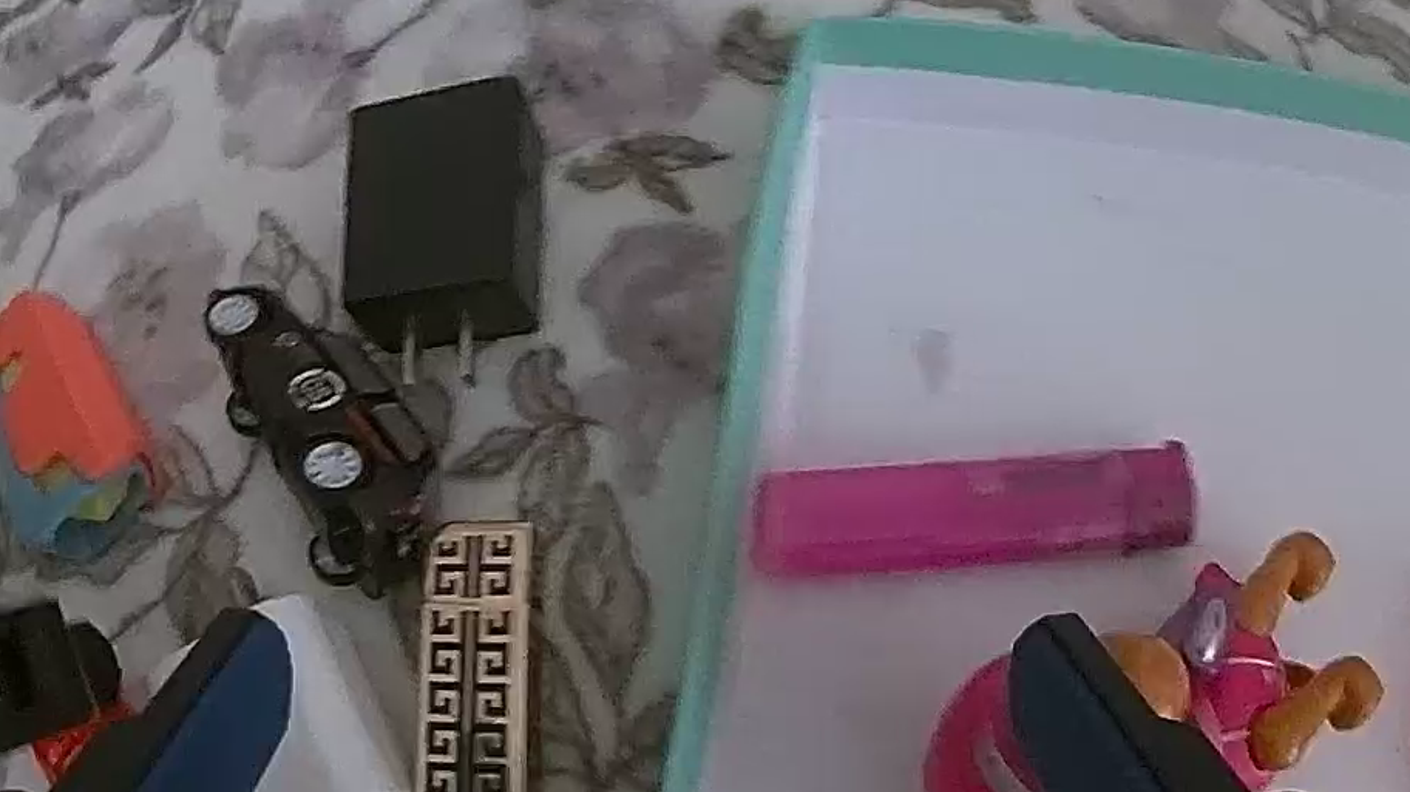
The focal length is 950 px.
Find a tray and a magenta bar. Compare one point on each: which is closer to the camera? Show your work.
Tray: pixel (992, 190), depth ≈ 20.0 cm
Magenta bar: pixel (1060, 504), depth ≈ 15.7 cm
Comparison: 15.7 < 20.0
Answer: magenta bar
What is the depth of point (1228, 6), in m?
0.219
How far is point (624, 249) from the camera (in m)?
0.213
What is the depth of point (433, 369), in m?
0.207
